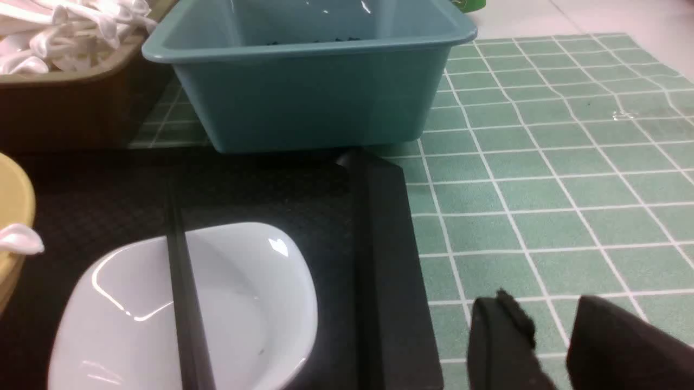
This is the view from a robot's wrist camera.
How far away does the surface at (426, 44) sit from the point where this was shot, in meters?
About 0.319 m.
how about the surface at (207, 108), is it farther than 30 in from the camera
No.
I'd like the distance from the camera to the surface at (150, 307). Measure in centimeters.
About 27.9 cm.
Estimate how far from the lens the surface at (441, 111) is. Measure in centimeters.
About 48.4 cm.
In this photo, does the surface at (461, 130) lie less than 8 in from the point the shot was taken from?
No.
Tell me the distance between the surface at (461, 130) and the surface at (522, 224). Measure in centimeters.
About 13.5 cm.
